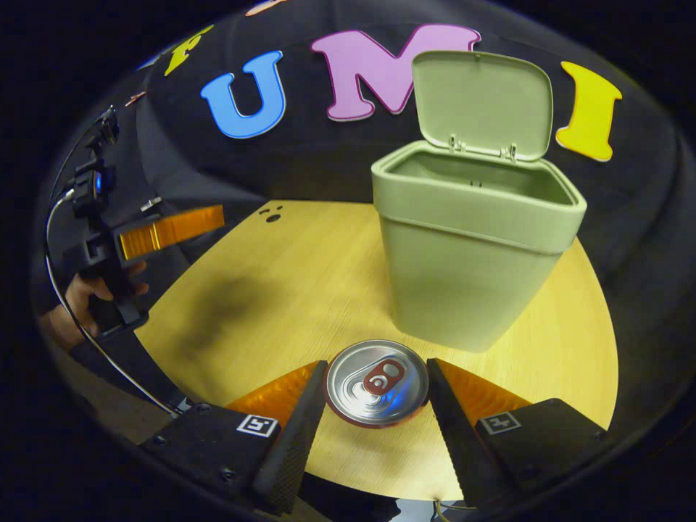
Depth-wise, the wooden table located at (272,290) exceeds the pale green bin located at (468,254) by 31.4 cm.
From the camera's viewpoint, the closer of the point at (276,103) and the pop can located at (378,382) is the pop can located at (378,382).
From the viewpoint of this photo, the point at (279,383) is 11.1 cm away.
